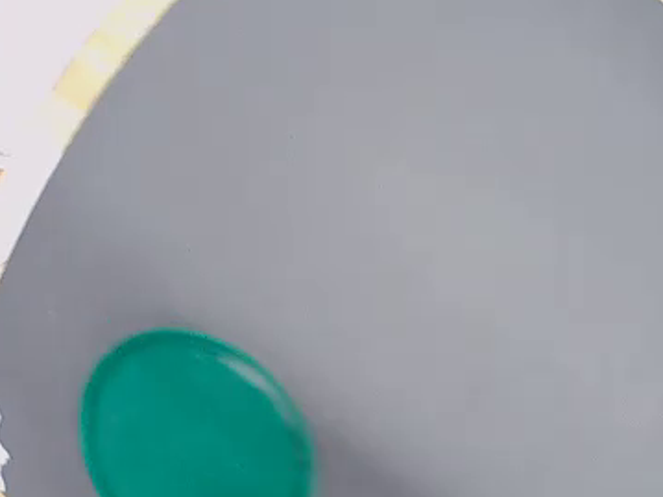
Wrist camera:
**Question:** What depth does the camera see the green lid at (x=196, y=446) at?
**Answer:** About 15.6 cm from the camera.

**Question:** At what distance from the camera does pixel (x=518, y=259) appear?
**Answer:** About 15.6 cm from the camera.

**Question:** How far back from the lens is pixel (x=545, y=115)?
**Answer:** Roughly 16.1 cm from the viewpoint.

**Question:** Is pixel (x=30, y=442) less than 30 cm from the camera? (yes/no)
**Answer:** Yes

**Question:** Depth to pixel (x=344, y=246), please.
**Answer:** It's 16.3 cm away.

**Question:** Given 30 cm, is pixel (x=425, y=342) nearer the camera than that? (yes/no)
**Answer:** Yes

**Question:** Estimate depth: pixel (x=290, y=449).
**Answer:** Roughly 15.3 cm.

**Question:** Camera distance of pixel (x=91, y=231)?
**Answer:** 17.4 cm from the camera.

